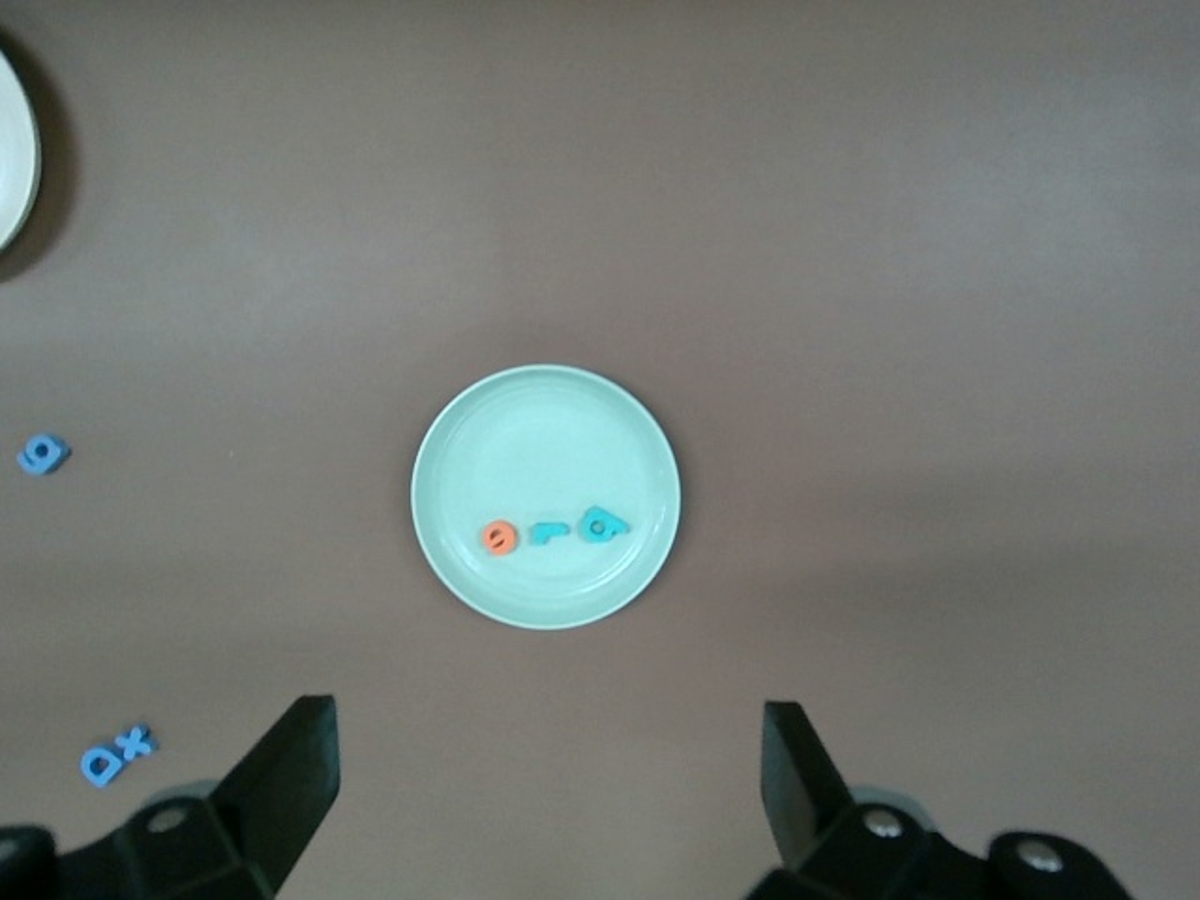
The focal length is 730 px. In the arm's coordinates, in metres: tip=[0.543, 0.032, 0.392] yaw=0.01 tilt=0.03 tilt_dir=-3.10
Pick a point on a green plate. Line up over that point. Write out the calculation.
Green plate: pixel (544, 445)
Going straight down, the gripper lands at: (599, 472)
Gap right in the image ≈ -0.042 m
Gap up in the image ≈ 0.020 m
Image right, in the arm's axes = (cos(yaw), sin(yaw)) = (cos(0.01), sin(0.01)) = (1.000, 0.010)
Image up, in the arm's axes = (-sin(yaw), cos(yaw)) = (-0.010, 1.000)
Move = gap right × image right + gap up × image up = -0.042 × (1.000, 0.010) + 0.020 × (-0.010, 1.000) = (-0.042, 0.020) m
New position = tip + move = (0.543, 0.032) + (-0.042, 0.020) = (0.501, 0.052) m
Distance to move = √((-0.042)² + 0.020²) = 0.047 m
Already lined up (within 0.02 m)? 0.047 ≥ 0.02, so no
